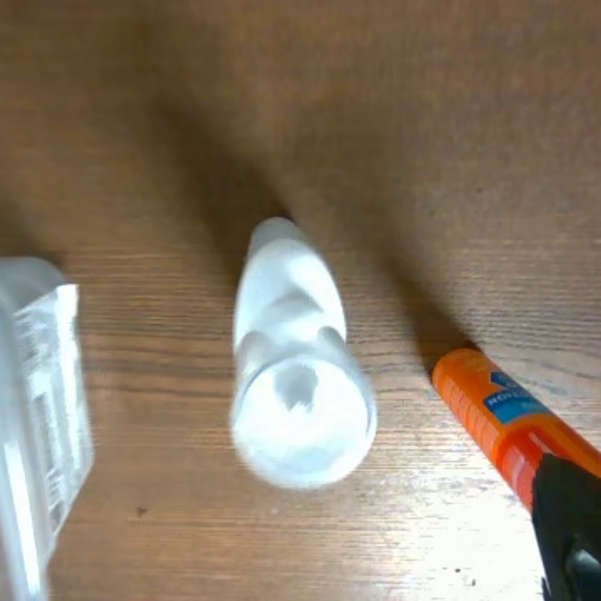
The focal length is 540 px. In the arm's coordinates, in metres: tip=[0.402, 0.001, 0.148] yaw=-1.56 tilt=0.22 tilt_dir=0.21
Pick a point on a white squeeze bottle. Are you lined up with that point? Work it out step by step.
White squeeze bottle: pixel (304, 408)
Where the gripper would land: (237, 406)
Gap right in the image ≈ 0.017 m
Gap up in the image ≈ 0.001 m
Image right, in the arm's axes = (cos(yaw), sin(yaw)) = (cos(-1.56), sin(-1.56)) = (0.011, -1.000)
Image up, in the arm's axes = (-sin(yaw), cos(yaw)) = (1.000, 0.011)
Move = gap right × image right + gap up × image up = 0.017 × (0.011, -1.000) + 0.001 × (1.000, 0.011) = (0.001, -0.017) m
Goal = tip + move = (0.402, 0.001) + (0.001, -0.017) = (0.403, -0.016) m
Distance to move = √(0.001² + (-0.017)²) = 0.017 m
Lined up (within 0.02 m)? 0.017 < 0.02, so yes
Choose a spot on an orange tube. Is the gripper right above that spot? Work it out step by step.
Orange tube: pixel (515, 428)
Where the gripper would land: (237, 406)
Gap right in the image ≈ 0.092 m
Gap up in the image ≈ -0.025 m
Image right, in the arm's axes = (cos(yaw), sin(yaw)) = (cos(-1.56), sin(-1.56)) = (0.011, -1.000)
Image up, in the arm's axes = (-sin(yaw), cos(yaw)) = (1.000, 0.011)
Move = gap right × image right + gap up × image up = 0.092 × (0.011, -1.000) + (-0.025) × (1.000, 0.011) = (-0.024, -0.092) m
Goal = tip + move = (0.402, 0.001) + (-0.024, -0.092) = (0.378, -0.091) m
Distance to move = √((-0.024)² + (-0.092)²) = 0.095 m
Lined up (within 0.02 m)? 0.095 ≥ 0.02, so no
